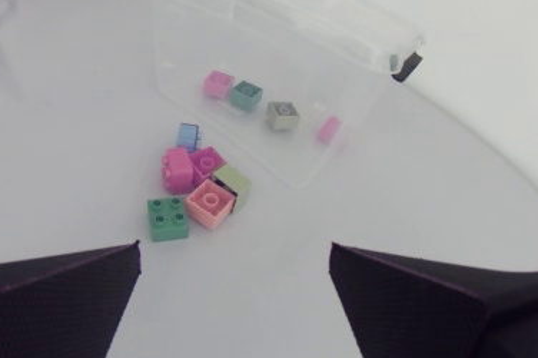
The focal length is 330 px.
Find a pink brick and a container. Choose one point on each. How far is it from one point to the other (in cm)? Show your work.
Pink brick: pixel (209, 204), depth ~ 28.9 cm
Container: pixel (256, 22), depth ~ 24.1 cm
Gap in the image plane ~ 15.4 cm
Depth gap = 28.9 - 24.1 = 4.8 cm
Distance = sqrt(gap in the image plane**2 + depth gap**2) = sqrt(15.4**2 + 4.8**2) = 16.1 cm
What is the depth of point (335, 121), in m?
0.258
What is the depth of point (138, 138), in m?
0.345
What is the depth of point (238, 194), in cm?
28.1
